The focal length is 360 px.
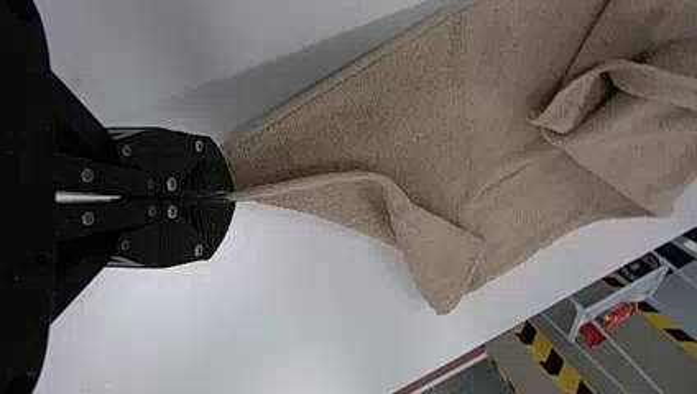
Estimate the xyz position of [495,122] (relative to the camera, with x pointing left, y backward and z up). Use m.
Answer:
(-0.116, -0.291, 0.060)

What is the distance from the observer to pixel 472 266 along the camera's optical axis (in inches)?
14.79

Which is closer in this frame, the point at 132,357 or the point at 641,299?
the point at 132,357

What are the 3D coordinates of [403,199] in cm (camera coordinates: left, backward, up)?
(-3.8, -27.1, -0.3)

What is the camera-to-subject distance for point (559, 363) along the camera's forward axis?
6.193 feet

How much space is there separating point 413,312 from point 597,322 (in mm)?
1704

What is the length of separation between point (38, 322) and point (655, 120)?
0.399 meters

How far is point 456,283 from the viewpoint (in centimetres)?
37.0

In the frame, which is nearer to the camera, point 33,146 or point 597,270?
point 33,146

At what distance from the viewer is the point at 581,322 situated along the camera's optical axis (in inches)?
69.44

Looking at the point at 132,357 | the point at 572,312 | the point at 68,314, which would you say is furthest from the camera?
the point at 572,312

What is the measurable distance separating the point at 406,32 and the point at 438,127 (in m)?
0.076

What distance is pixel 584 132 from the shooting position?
29.0cm

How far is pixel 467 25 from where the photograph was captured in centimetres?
23.5

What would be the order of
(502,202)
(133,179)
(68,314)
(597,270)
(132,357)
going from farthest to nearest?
(597,270) > (502,202) > (132,357) > (68,314) > (133,179)

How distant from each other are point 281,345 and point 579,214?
14.29 inches

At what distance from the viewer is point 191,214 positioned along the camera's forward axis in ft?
0.543

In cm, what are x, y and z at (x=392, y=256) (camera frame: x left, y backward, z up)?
(-3.7, -34.4, -5.9)

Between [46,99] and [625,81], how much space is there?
342 millimetres

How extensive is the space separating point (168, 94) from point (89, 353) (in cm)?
21.7

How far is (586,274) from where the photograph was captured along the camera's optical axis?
555 millimetres

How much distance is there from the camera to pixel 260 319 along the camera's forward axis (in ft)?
1.058

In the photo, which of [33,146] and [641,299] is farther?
[641,299]
